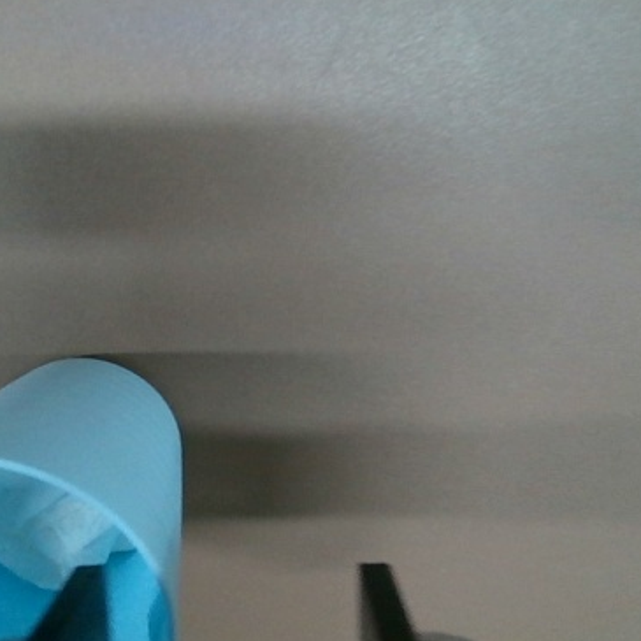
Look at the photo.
Give me the fingertip distance to the cup at (90, 429).
=> 5.2 cm
